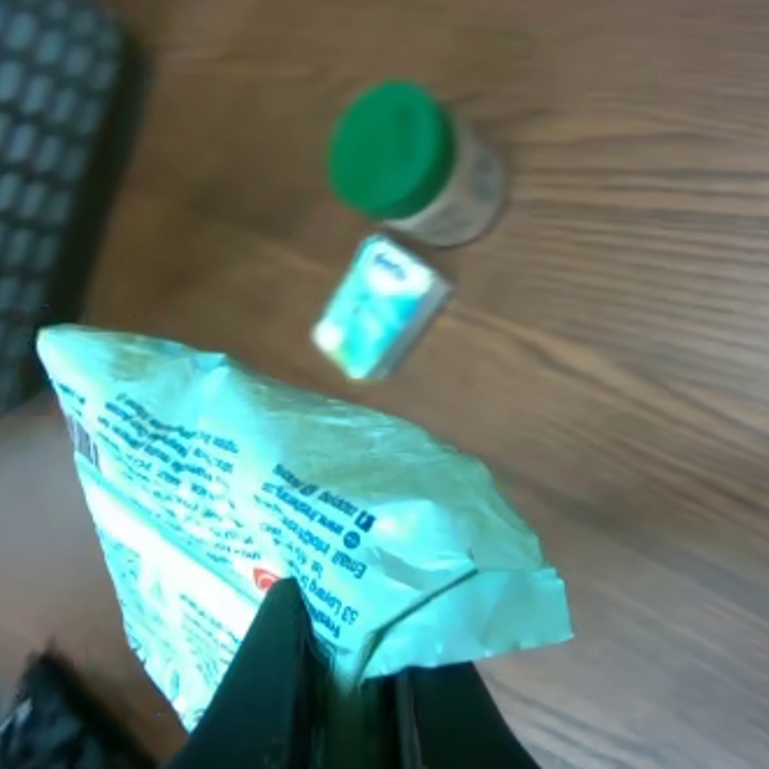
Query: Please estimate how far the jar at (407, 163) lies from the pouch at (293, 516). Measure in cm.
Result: Looks like 29.3 centimetres.
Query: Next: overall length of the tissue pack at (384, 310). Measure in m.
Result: Somewhere around 0.080 metres.
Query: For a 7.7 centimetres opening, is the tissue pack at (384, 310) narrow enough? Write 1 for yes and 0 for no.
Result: 1
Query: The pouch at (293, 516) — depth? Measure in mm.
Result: 90 millimetres from the camera.
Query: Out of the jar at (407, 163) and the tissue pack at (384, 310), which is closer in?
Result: It looks like the jar is nearer.
